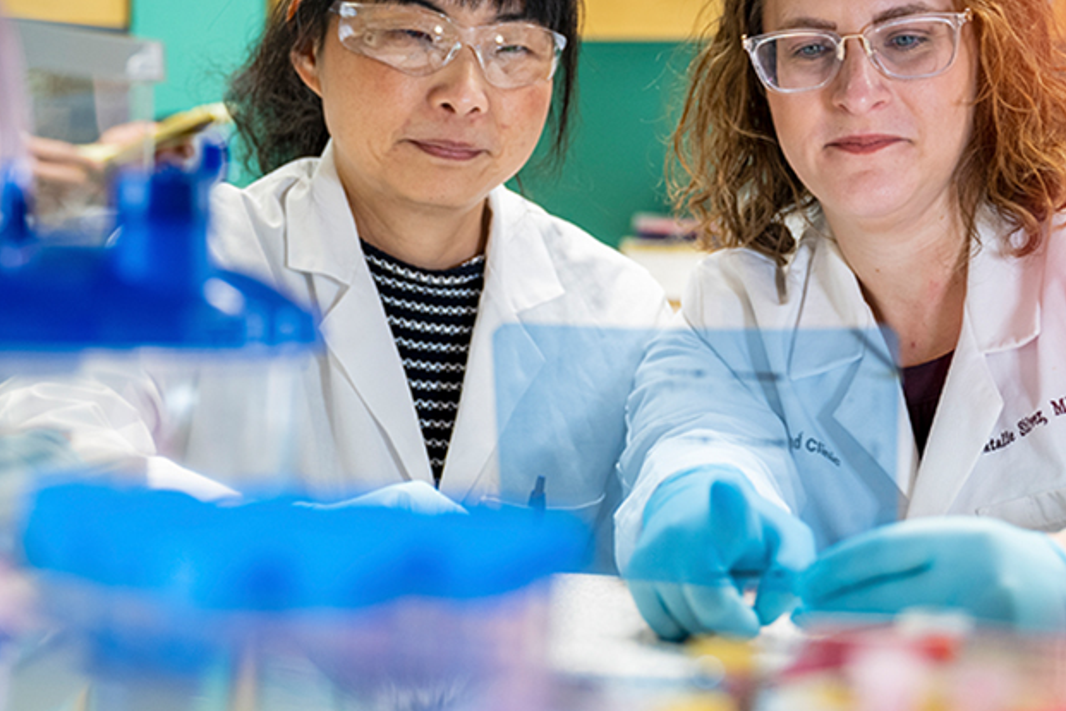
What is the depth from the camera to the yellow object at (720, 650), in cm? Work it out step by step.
Edge pixels: (687, 648), (756, 656)
Actual size across the view: about 3.1 cm
Size in the image = sqrt((756 - 687)^2 + (656 - 648)^2) = 69 px
Focal length: about 1170 px
Distance = focal length * actual size / size in the image = 1170 * 3.1 / 69 = 52.6 cm
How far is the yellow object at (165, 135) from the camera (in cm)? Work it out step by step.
Edge pixels: (88, 159), (229, 112)
Actual size across the view: about 15.4 cm
Size in the image = sqrt((229 - 88)^2 + (159 - 112)^2) = 149 px
Distance = focal length * actual size / size in the image = 1170 * 15.4 / 149 = 120.9 cm
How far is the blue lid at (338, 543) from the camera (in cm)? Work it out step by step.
Edge pixels: (21, 533), (577, 568)
Actual size across the view: about 16.9 cm
Size in the image = sqrt((577 - 21)^2 + (568 - 533)^2) = 557 px
Distance = focal length * actual size / size in the image = 1170 * 16.9 / 557 = 35.5 cm
